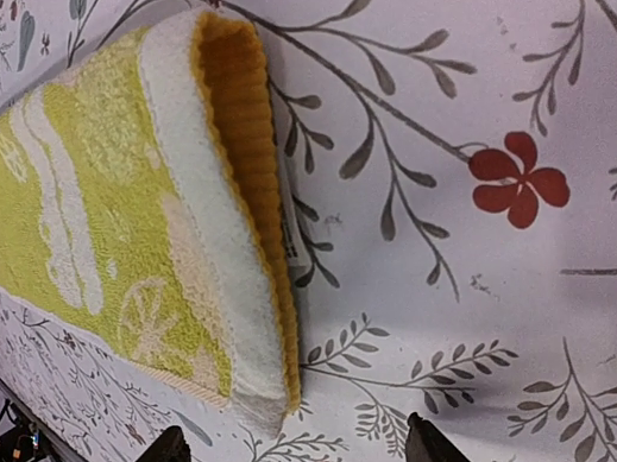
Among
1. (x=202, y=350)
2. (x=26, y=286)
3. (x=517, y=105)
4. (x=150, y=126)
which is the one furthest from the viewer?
(x=26, y=286)

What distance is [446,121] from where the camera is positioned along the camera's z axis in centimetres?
7.3

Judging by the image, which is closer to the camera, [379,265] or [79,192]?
[379,265]

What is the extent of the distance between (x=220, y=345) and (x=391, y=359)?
0.161 ft

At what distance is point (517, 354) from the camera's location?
7.9 centimetres

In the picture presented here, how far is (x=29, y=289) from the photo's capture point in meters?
0.22

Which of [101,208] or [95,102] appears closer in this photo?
[95,102]

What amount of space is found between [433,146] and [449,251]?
2.2 cm

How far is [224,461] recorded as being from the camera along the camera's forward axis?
0.17 metres

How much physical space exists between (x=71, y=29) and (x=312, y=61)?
4.28 inches

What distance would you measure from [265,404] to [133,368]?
0.336ft

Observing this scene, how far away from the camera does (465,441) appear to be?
93 millimetres

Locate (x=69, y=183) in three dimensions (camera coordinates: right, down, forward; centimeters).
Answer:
(-9.1, -1.9, 13.6)

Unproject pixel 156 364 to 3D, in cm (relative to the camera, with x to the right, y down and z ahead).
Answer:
(-5.7, 5.0, 13.8)

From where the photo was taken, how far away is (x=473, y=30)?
0.06 meters

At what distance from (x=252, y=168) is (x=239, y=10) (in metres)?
0.04

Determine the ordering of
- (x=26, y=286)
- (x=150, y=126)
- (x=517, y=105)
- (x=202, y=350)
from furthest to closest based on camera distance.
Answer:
(x=26, y=286) > (x=202, y=350) > (x=150, y=126) > (x=517, y=105)

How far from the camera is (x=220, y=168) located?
84 millimetres

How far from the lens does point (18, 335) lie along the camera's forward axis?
1.042ft

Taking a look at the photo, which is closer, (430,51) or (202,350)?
(430,51)

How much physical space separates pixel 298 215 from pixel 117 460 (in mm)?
302

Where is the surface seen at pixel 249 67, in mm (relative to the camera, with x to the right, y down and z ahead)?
(-13, -37, 85)

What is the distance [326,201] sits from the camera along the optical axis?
93mm
